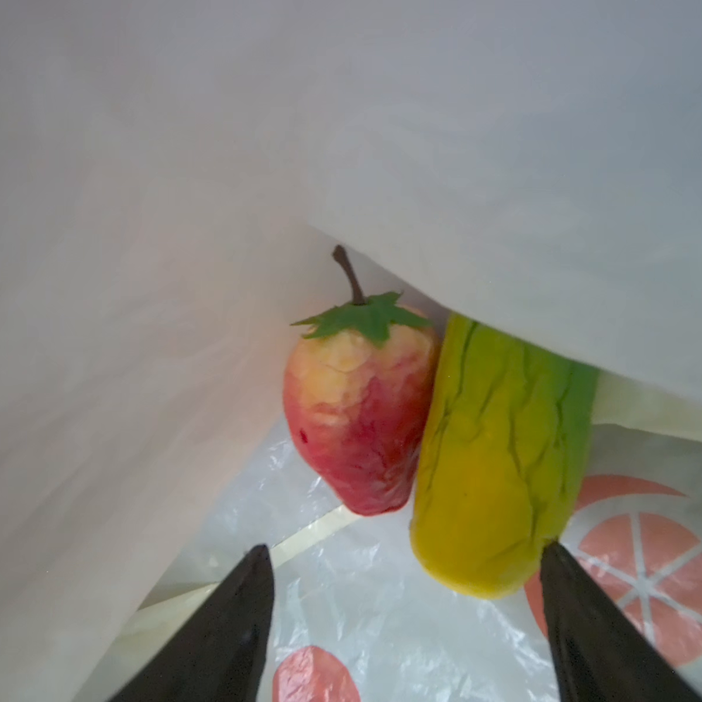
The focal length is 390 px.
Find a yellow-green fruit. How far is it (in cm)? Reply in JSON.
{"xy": [496, 463], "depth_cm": 11.0}
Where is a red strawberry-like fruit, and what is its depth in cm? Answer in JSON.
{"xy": [363, 419], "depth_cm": 12.3}
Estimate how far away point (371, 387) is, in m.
0.122
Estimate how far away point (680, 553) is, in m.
0.129
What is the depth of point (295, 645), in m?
0.177
